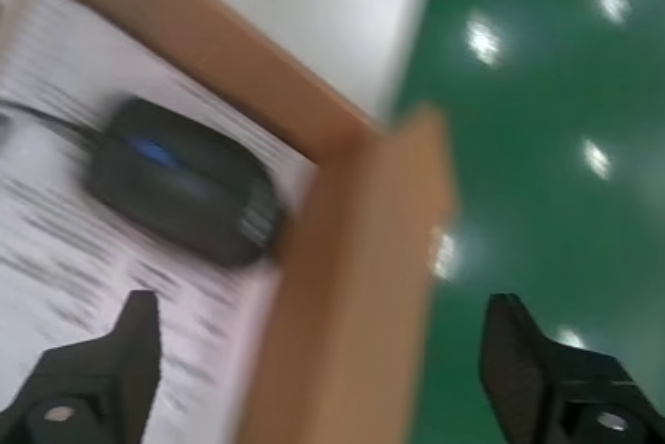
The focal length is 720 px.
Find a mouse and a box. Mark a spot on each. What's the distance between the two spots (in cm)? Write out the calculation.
Mouse: at (176, 176), depth ≈ 28.4 cm
Box: at (302, 377), depth ≈ 29.6 cm
Gap across the image ≈ 9.6 cm
Depth gap = 29.6 − 28.4 = 1.2 cm
Total distance = √(gap across the image² + depth gap²) = √(9.6² + 1.2²) = 9.7 cm
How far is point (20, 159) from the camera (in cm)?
27.8
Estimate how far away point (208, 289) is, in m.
0.32
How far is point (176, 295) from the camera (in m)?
0.31
